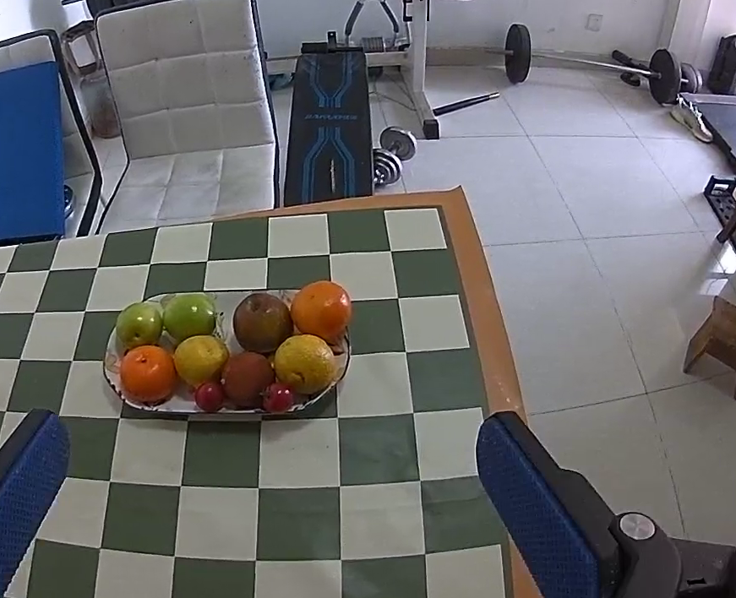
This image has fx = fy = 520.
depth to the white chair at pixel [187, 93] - 1.16 m
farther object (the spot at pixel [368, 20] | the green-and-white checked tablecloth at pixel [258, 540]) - the spot at pixel [368, 20]
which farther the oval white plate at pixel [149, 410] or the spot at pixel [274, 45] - the spot at pixel [274, 45]
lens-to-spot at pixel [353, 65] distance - 1.96 m
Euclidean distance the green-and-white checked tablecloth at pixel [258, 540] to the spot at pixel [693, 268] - 1.81 m
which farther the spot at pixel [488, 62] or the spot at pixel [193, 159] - the spot at pixel [488, 62]
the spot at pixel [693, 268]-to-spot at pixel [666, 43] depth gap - 0.65 m
